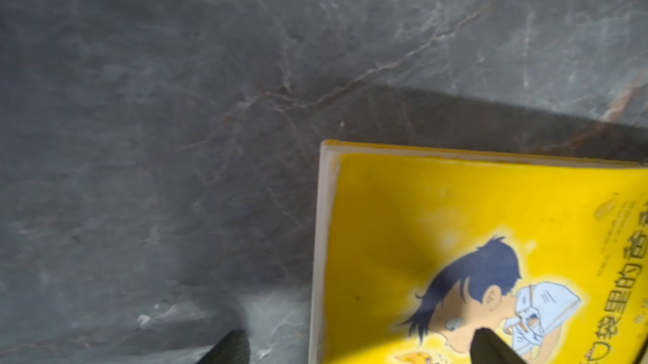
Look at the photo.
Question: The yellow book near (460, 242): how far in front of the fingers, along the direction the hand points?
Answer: 0.8 cm

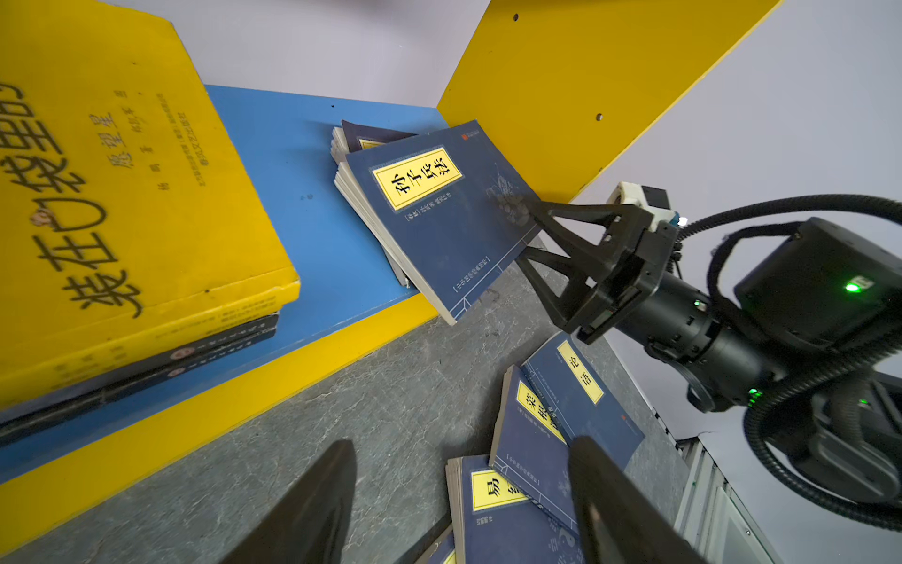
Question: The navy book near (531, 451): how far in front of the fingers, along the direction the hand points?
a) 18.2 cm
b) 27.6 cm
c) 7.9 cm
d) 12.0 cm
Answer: a

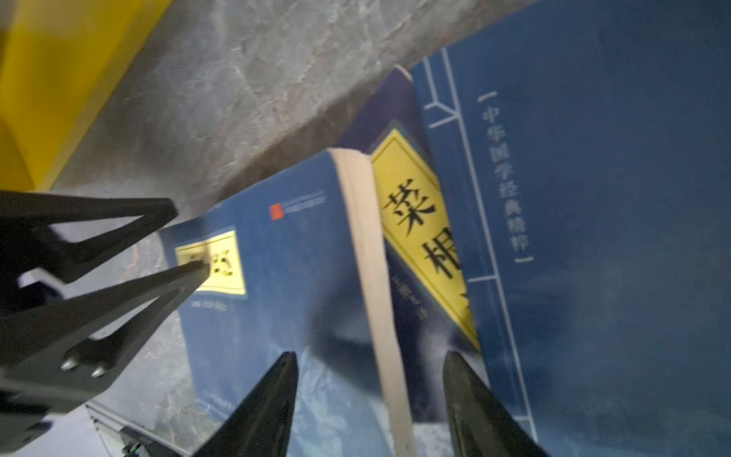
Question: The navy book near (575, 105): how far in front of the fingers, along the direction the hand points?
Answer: 0.9 cm

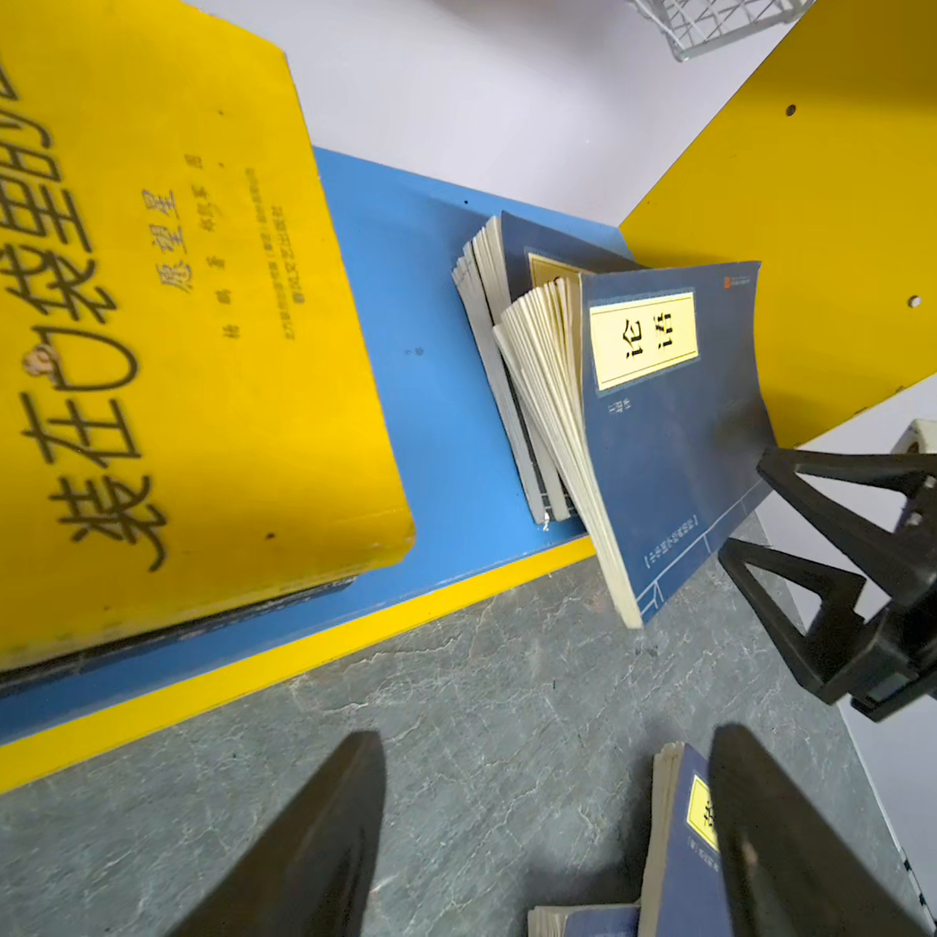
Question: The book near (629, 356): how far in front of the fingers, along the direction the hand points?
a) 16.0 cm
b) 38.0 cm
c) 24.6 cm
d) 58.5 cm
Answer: a

